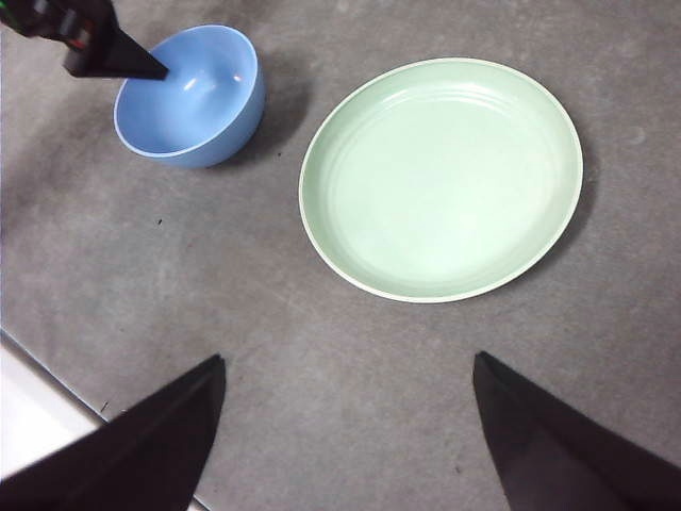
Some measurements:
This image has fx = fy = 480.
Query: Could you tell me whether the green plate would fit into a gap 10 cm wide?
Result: No
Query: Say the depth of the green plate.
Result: It's about 36.5 cm away.
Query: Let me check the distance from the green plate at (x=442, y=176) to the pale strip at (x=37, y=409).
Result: It comes to 36.9 cm.
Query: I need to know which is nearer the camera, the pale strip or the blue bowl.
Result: It looks like the pale strip is nearer.
